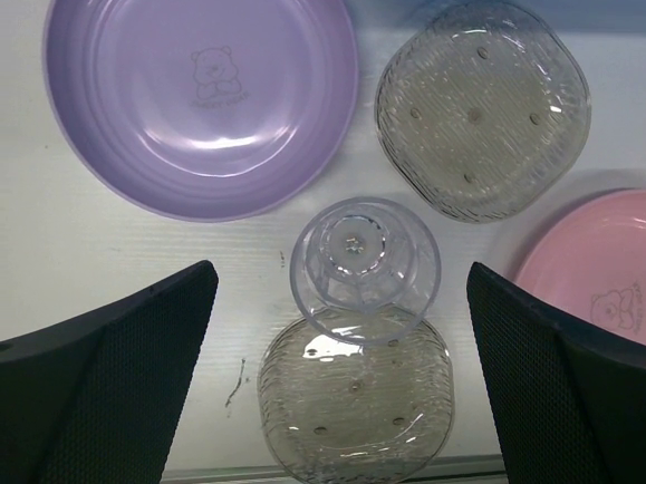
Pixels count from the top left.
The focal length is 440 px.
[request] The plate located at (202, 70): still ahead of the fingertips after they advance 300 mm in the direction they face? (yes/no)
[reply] No.
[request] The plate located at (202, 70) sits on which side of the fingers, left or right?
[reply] The lateral correction needed for the plate located at (202, 70) is to the left.
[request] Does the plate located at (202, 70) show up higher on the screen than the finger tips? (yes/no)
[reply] Yes.
